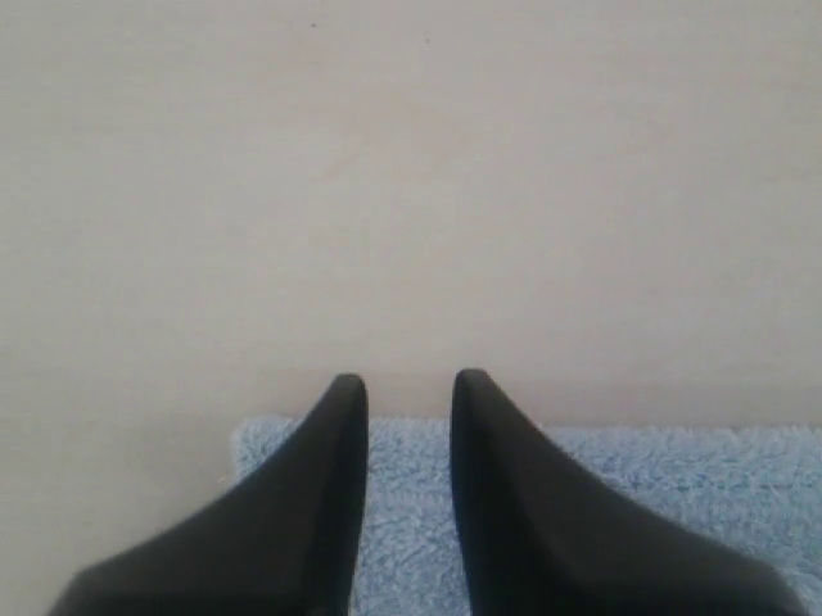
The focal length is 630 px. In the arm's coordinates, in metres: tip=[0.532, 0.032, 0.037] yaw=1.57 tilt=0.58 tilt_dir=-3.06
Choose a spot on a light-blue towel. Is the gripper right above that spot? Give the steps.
Light-blue towel: at (743, 487)
Spot straight below the gripper: (425, 439)
Error right in the picture ≈ 0.081 m
Error up in the picture ≈ -0.012 m
Picture right, in the arm's axes = (cos(yaw), sin(yaw)) = (cos(1.57), sin(1.57)) = (0.001, 1.000)
Picture up, in the arm's axes = (-sin(yaw), cos(yaw)) = (-1.000, 0.001)
Move = error right × picture right + error up × picture up = 0.081 × (0.001, 1.000) + (-0.012) × (-1.000, 0.001) = (0.012, 0.081) m
Goal = tip + move = (0.532, 0.032) + (0.012, 0.081) = (0.544, 0.113) m
Length of the move = √(0.012² + 0.081²) = 0.082 m
Lined up (within 0.02 m)? 0.082 ≥ 0.02, so no
